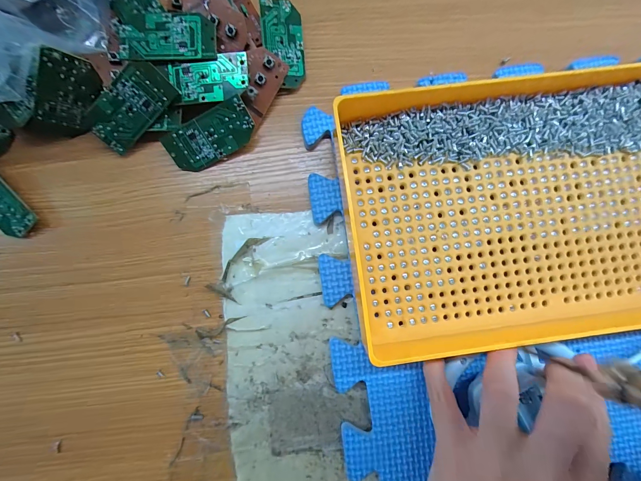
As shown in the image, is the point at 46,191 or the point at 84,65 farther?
the point at 46,191

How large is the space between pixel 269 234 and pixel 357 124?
0.092m

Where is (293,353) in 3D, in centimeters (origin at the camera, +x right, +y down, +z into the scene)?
(-1.8, 7.5, 20.0)

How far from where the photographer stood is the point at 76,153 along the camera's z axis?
20.7 cm

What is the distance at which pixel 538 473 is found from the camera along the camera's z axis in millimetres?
136

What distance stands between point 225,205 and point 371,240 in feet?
0.339

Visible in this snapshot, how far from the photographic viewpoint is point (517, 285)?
0.188m

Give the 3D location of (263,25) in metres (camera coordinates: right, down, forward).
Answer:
(-0.039, -0.148, 0.205)

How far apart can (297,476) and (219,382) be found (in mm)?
79

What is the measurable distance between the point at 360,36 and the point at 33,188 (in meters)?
0.255

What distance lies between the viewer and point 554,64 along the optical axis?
0.224 meters

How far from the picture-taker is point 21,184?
20.3cm

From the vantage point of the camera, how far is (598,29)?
22.6 cm

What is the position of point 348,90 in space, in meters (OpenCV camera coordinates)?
(0.020, -0.104, 0.208)

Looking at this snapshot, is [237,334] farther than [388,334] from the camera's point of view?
Yes

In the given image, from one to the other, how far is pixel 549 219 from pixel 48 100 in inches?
12.61

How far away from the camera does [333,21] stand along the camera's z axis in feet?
0.719

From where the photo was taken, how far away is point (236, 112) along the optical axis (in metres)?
0.196

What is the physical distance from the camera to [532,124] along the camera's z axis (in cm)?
18.7

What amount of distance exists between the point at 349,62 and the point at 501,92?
105 millimetres
